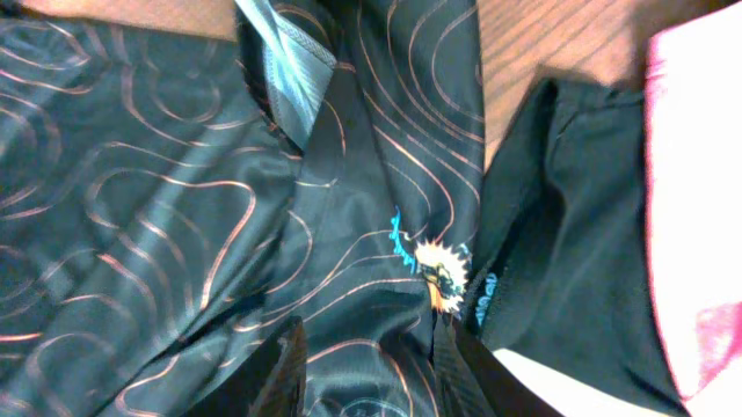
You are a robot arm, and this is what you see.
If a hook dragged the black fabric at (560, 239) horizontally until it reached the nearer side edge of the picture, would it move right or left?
right
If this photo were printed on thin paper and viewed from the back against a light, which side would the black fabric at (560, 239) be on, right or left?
left
